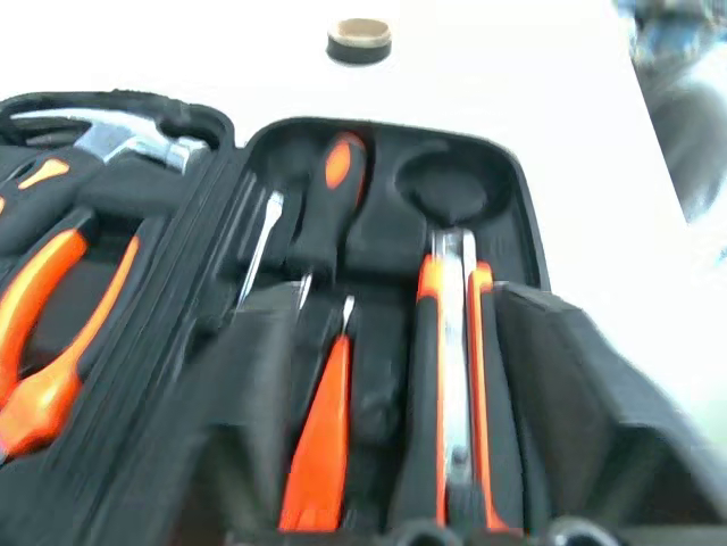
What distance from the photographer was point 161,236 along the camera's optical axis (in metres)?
0.166

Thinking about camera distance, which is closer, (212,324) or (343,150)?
(212,324)

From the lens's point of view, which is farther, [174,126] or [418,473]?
[174,126]

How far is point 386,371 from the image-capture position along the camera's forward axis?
149 millimetres

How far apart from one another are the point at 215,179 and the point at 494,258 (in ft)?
0.392

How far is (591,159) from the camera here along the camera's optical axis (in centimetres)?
24.9

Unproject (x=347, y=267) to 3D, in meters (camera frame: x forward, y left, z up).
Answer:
(0.172, 0.007, 0.003)

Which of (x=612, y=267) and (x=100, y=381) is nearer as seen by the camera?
(x=100, y=381)

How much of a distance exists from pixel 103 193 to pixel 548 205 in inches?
7.90

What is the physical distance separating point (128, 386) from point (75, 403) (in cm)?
1.5

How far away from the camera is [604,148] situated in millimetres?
256

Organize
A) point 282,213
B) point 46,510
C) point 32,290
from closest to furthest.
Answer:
point 46,510 < point 32,290 < point 282,213

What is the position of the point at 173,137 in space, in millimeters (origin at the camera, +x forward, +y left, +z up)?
(204, 88, 64)

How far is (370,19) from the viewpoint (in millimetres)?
324

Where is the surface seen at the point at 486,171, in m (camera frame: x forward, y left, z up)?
(0.207, -0.057, 0.049)

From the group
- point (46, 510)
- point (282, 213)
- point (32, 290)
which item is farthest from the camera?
point (282, 213)

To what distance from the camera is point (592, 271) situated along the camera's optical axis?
0.200m

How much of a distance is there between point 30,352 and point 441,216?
0.160 metres

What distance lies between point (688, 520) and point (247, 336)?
0.073 m

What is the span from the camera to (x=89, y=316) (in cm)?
14.9

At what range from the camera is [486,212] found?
0.656 feet

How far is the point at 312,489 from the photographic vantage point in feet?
0.417

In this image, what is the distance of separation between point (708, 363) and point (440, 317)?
0.114m
